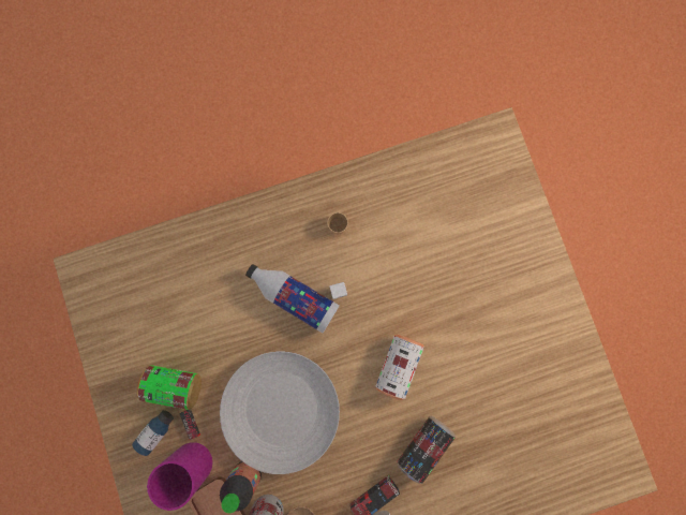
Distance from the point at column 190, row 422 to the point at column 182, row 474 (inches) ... 4.4
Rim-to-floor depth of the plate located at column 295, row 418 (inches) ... 1.3
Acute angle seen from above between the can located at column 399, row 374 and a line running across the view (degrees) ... 69
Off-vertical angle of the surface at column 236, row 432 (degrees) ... 58
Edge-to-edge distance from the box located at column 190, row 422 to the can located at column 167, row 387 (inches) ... 0.5
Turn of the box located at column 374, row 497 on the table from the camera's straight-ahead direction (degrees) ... 59
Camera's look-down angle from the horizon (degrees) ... 85
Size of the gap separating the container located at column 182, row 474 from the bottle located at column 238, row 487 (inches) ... 1.8
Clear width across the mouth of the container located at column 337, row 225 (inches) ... 1.6
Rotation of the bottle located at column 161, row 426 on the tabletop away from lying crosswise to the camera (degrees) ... 52
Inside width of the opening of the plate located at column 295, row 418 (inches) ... 9.7
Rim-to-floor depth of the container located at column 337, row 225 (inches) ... 1.6
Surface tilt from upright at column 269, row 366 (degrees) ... 62
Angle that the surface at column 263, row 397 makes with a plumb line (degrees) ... 90
